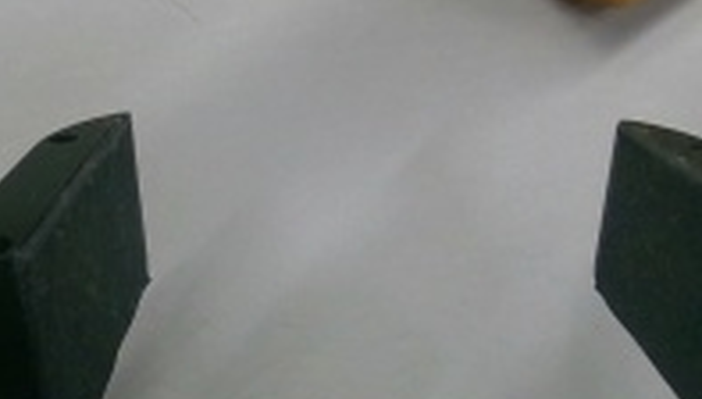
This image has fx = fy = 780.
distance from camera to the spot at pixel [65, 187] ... 8 cm
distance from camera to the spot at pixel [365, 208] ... 14 cm
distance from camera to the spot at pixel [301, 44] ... 15 cm
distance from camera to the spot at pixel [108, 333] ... 9 cm
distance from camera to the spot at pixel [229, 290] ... 12 cm
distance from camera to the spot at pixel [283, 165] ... 14 cm
